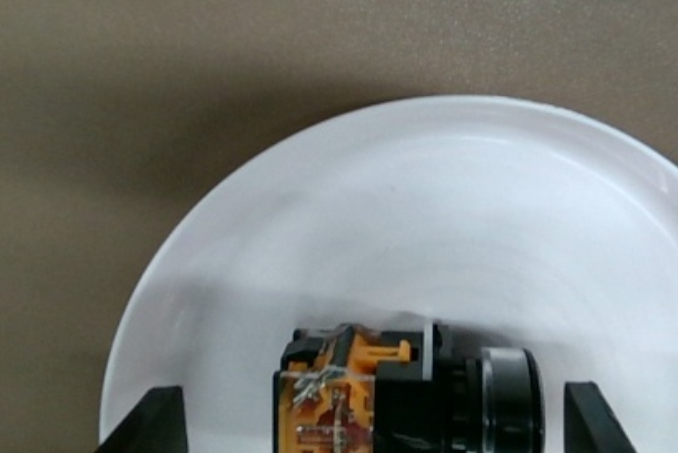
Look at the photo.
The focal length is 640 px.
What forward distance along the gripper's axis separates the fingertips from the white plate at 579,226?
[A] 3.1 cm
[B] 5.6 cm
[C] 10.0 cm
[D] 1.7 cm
[D]

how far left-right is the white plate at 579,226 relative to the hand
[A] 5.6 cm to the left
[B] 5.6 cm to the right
[B]

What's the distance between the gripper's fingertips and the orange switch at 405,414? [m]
0.010 m

